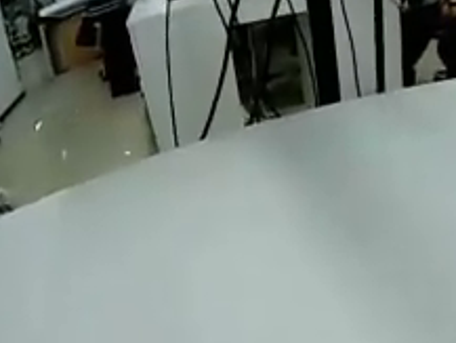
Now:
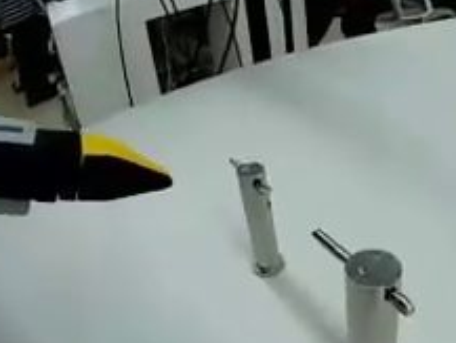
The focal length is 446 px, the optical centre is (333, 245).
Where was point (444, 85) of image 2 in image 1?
out of view
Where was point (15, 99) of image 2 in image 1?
[101, 88]
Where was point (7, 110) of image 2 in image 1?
[90, 100]
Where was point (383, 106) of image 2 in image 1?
[449, 216]
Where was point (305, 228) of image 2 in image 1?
out of view
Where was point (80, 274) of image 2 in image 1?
out of view
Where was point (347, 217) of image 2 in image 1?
out of view
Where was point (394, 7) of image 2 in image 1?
out of view
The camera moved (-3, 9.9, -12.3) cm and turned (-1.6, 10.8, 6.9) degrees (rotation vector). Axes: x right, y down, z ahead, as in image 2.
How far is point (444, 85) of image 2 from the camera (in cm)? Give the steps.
Match in image 1: out of view, so can't triangulate
Depth ~ 44.3 cm
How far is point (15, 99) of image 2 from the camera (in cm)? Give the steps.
Match in image 1: (101, 88)
Lens distortion: too large to triangulate
Depth ~ 294.3 cm
